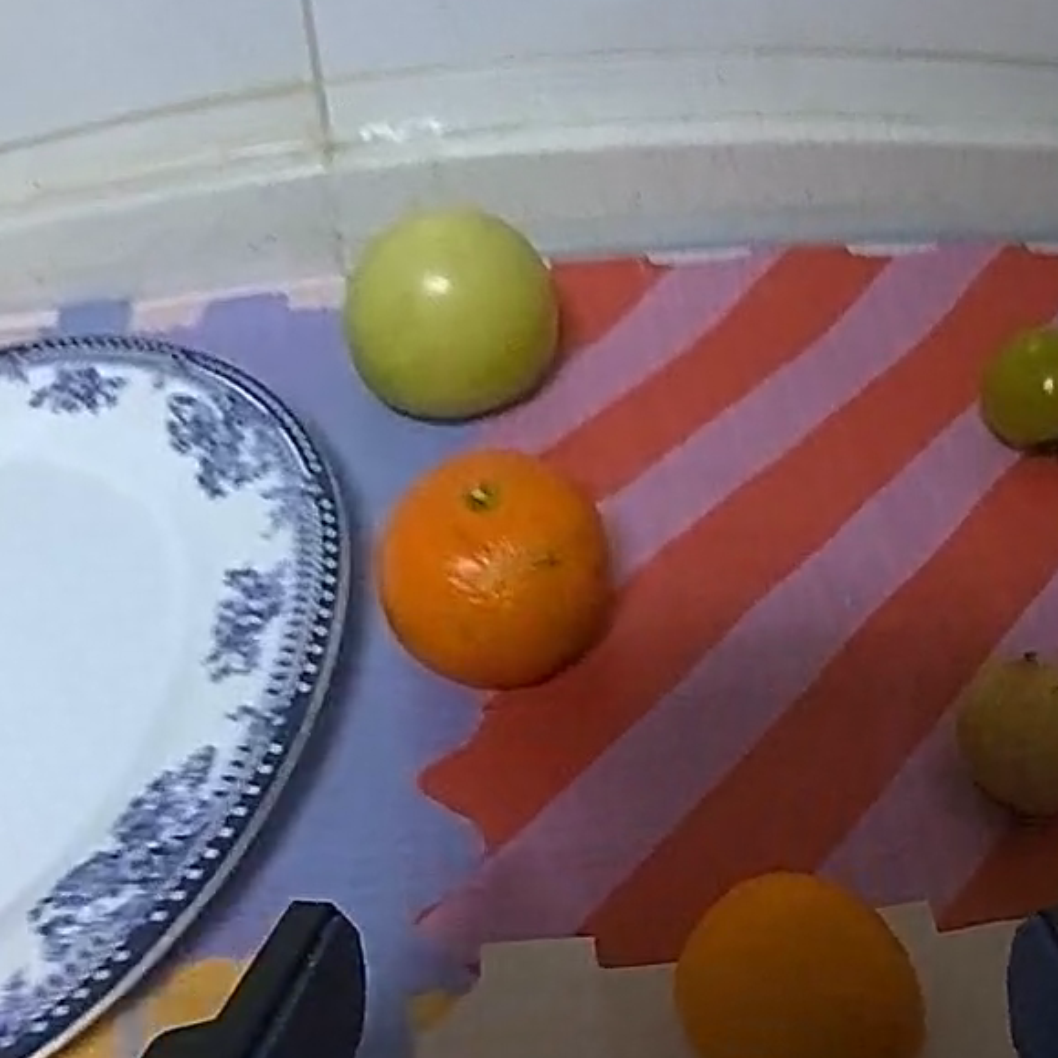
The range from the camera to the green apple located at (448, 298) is 0.230 metres.
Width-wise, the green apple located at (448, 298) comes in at 0.048 metres.
